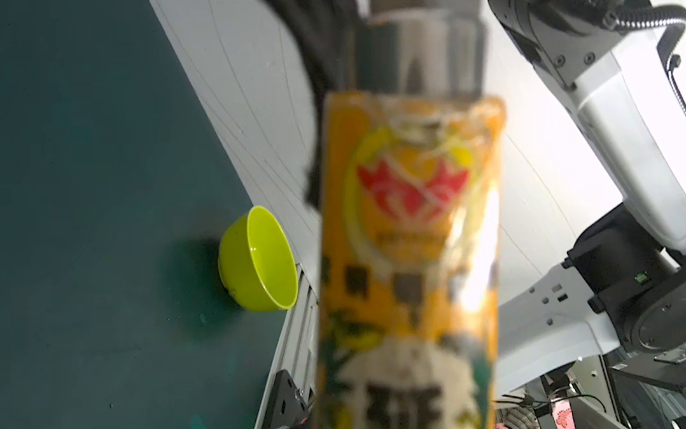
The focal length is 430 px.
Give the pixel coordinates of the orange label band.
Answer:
[409, 261]

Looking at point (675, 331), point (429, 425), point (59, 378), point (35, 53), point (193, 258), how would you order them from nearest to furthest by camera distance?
point (429, 425), point (59, 378), point (675, 331), point (35, 53), point (193, 258)

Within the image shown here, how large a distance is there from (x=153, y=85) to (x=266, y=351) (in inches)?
11.69

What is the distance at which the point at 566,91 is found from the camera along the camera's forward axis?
0.805 ft

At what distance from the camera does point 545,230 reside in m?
0.664

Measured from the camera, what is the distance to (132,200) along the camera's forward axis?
14.92 inches

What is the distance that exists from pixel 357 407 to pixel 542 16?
9.42 inches

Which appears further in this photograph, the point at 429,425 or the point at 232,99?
the point at 232,99

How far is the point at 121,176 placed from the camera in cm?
37.5

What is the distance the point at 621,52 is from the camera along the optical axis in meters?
0.225

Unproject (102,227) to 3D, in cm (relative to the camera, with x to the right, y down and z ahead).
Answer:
(-17.2, 0.7, 33.8)

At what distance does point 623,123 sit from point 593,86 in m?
0.033

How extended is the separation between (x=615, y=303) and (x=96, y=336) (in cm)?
36.7

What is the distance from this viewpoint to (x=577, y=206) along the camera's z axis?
2.119ft

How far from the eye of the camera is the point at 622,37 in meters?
0.221

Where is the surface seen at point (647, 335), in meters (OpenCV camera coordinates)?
(0.232, 0.086, 0.307)

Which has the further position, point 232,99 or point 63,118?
point 232,99

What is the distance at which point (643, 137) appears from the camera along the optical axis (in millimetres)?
249
